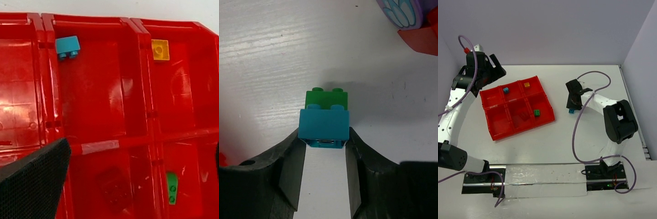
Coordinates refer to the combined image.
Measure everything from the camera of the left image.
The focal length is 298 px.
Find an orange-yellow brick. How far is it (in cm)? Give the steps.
Pixel: (160, 49)
Opposite edges: (160, 39), (160, 60)
Apparent size = 60 − 39 = 21 px
True size ≈ 3.2 cm
Depth = focal length × true size / apparent size = 298 × 3.2 / 21 = 45.4 cm
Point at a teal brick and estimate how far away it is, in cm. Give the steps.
Pixel: (67, 47)
Opposite edges: (66, 37), (70, 57)
Apparent size = √((70 − 66)² + (57 − 37)²) = 20 px
True size ≈ 2.6 cm
Depth = focal length × true size / apparent size = 298 × 2.6 / 20 = 38.7 cm
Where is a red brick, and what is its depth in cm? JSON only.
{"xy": [115, 189], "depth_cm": 43.2}
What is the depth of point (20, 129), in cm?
38.5
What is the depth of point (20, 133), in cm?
38.4
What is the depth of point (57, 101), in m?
0.331
